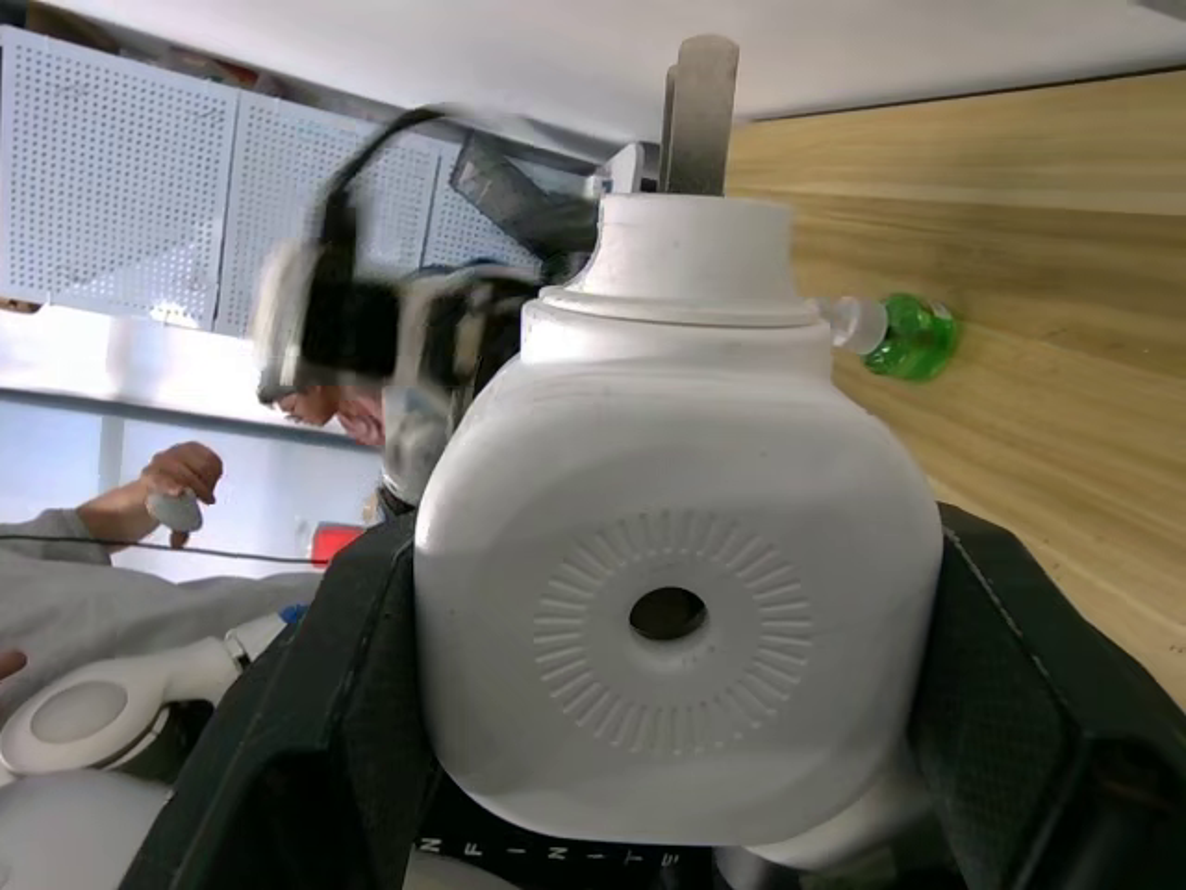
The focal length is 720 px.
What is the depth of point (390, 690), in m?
0.070
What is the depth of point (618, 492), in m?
0.071
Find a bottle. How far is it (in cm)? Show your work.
Location: (903, 334)
Edges: (887, 299), (887, 375)
Apparent size = 375 - 299 = 76 px
Physical size ≈ 4.0 cm
Depth = focal length · physical size / apparent size = 720 · 4.0 / 76 = 37.9 cm
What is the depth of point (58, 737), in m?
0.305
